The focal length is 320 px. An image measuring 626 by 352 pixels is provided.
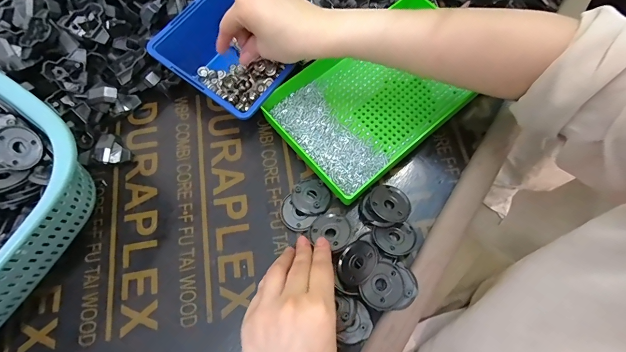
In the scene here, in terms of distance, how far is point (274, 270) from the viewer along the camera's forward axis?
26.1cm

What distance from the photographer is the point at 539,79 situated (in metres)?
0.262

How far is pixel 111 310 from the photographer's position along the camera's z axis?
1.045ft

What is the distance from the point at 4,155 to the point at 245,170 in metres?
0.232

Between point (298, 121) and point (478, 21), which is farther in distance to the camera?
point (298, 121)

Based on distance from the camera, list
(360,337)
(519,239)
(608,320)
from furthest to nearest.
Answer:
(519,239) → (360,337) → (608,320)

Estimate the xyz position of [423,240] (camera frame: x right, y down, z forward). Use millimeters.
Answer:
(114, 66, 329)

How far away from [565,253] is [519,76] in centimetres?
15.0

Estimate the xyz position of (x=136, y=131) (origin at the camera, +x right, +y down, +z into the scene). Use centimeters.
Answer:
(-21.2, -5.3, 38.7)

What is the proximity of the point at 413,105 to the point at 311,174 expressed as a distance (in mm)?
144

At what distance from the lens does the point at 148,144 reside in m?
0.380

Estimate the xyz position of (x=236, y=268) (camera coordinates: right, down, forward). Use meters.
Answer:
(-0.078, 0.094, 0.328)

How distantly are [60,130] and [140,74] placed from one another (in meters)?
0.135

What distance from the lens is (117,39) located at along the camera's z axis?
1.308ft

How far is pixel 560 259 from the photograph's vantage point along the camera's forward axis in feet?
0.854

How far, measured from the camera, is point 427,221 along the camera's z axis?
1.102 ft

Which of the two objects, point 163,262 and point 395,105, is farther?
point 395,105

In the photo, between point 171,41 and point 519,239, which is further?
point 519,239

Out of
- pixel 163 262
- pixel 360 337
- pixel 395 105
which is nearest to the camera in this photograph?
pixel 360 337

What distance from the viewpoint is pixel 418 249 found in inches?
12.76

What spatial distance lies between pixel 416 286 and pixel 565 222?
2.977 feet

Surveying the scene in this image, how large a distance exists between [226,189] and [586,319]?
328 mm

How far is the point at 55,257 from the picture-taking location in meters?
0.312
